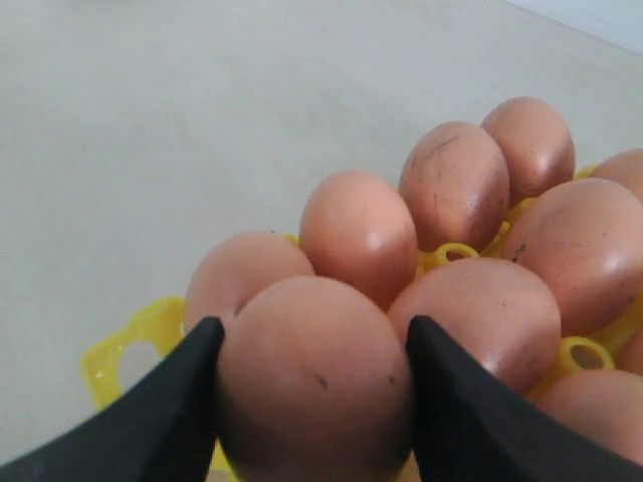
Figure out the distance from the fingertips to the brown egg.
about 1.3 in
